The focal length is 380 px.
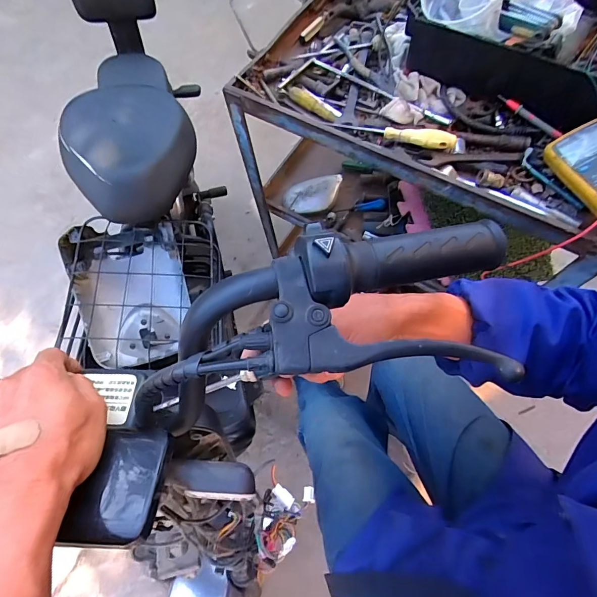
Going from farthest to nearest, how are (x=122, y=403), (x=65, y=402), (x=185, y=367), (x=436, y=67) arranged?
(x=436, y=67) → (x=122, y=403) → (x=65, y=402) → (x=185, y=367)

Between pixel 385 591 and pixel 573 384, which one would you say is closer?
pixel 573 384

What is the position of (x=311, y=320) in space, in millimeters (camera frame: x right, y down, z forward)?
(8, 13, 230)

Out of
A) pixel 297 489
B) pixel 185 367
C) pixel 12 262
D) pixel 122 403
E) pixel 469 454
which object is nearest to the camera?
pixel 185 367

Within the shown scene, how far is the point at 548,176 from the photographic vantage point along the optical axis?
22.30 inches

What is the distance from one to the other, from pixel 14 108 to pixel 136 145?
133.0 cm

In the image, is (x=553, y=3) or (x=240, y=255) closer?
(x=553, y=3)

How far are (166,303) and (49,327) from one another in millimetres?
715

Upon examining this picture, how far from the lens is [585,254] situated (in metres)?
0.51

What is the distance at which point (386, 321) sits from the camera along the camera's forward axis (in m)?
0.34

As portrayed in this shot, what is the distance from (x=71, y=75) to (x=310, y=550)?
6.243ft

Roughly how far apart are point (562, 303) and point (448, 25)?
1.429 feet

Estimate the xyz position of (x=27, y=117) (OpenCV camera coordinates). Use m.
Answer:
(-1.077, -0.718, 1.512)

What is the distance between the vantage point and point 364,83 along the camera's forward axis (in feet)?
2.13

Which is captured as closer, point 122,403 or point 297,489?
point 122,403

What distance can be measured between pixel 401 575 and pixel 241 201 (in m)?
1.19

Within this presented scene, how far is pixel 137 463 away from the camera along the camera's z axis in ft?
0.98

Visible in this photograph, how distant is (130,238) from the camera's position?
0.79 metres

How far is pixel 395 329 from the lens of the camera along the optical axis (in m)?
0.35

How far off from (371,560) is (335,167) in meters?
0.81

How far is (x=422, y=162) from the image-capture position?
1.864ft

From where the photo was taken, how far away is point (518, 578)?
0.28 meters

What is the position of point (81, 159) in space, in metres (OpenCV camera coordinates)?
(-0.365, -0.234, 0.641)
